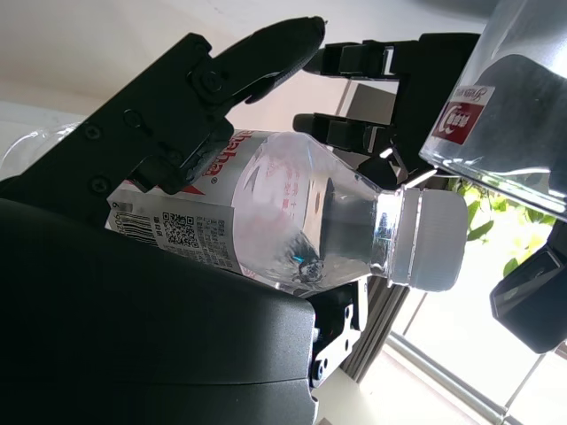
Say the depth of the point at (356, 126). 29.6cm
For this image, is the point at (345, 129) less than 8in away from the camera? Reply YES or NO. NO
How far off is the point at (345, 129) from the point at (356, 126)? 1.0cm
